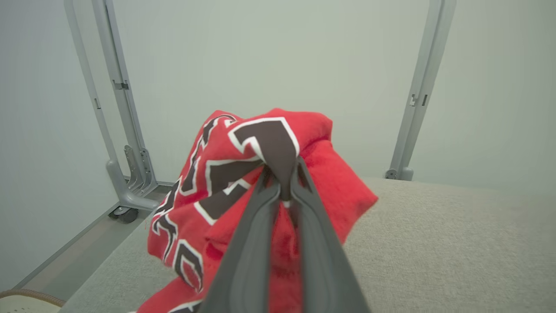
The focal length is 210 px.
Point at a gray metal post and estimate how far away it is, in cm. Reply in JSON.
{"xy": [423, 85], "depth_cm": 63.2}
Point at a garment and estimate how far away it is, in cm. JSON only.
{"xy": [282, 131], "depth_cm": 9.6}
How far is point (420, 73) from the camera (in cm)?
61.7
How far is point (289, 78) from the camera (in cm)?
67.5
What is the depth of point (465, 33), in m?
0.562
